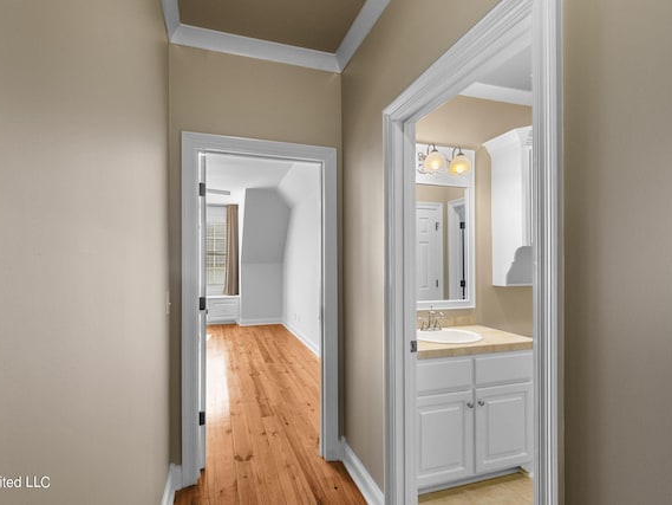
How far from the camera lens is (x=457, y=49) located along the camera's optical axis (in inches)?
51.1

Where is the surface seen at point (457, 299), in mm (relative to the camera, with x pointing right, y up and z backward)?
(910, -355, -2757)

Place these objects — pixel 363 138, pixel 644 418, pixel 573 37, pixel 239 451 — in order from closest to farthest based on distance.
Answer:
pixel 644 418
pixel 573 37
pixel 363 138
pixel 239 451

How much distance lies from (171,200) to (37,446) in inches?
67.6

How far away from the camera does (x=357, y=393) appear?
224cm

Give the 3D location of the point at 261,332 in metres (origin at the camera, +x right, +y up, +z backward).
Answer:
(-1.38, -1.49, -6.67)

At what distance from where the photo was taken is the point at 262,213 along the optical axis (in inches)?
260

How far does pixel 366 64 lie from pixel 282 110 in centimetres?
61

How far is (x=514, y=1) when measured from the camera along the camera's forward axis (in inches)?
41.2

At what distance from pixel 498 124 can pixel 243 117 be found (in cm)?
192

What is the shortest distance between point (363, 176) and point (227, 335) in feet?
16.8

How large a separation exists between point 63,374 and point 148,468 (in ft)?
3.33

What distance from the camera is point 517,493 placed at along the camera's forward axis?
217cm

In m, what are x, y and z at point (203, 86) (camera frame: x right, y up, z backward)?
(-0.81, 1.01, -2.20)

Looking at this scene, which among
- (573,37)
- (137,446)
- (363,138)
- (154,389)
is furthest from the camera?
(363,138)

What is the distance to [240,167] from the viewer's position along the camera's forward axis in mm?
4852

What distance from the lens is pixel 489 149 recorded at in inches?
109

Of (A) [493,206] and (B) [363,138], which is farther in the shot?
(A) [493,206]

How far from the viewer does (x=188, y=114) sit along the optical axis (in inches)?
85.2

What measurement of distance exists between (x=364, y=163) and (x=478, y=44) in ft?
3.18

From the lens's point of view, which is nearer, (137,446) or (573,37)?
(573,37)

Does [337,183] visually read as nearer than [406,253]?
No

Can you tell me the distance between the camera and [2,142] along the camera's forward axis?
20.0 inches
